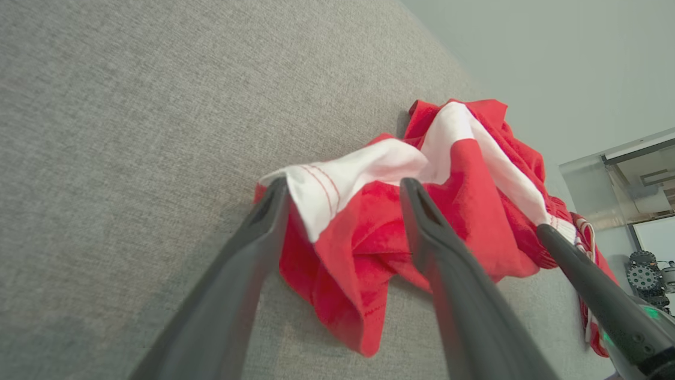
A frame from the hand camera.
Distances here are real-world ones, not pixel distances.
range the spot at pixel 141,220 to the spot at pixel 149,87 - 0.059 metres
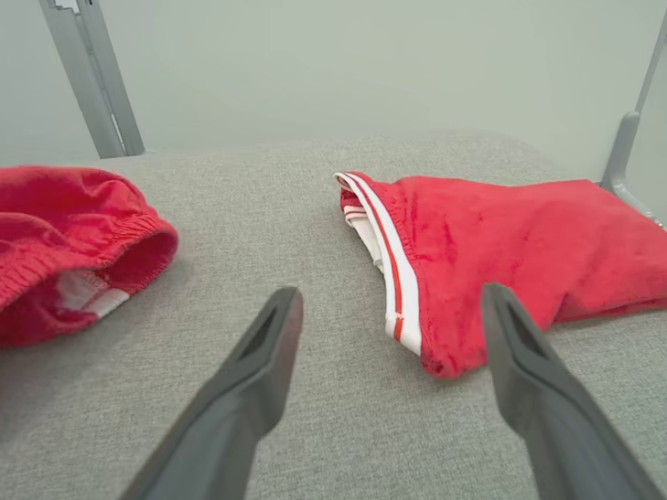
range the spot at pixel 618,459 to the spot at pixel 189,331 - 0.225 metres
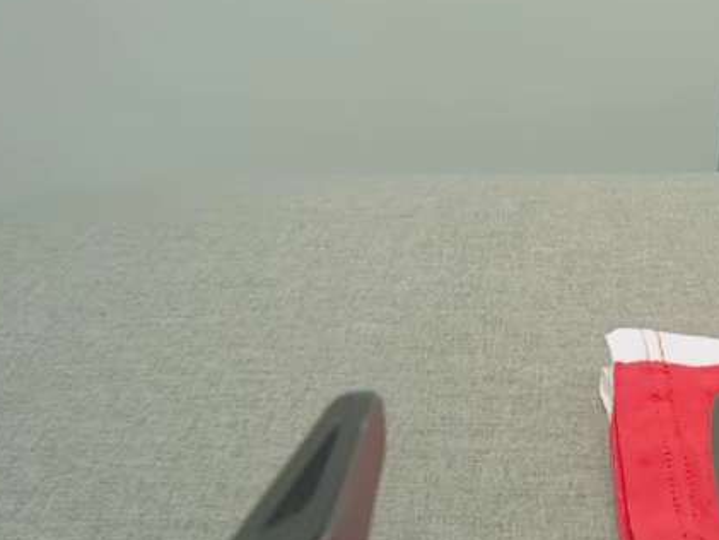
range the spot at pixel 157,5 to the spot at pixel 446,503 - 0.652 metres
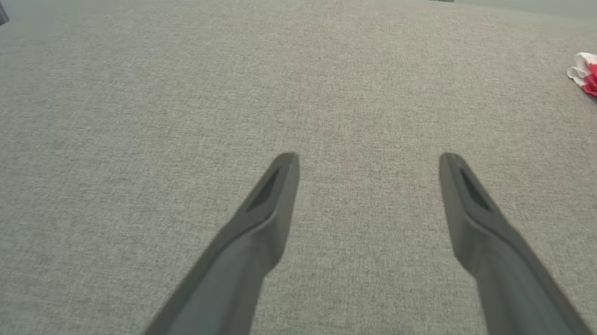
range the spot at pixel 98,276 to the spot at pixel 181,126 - 0.099 metres
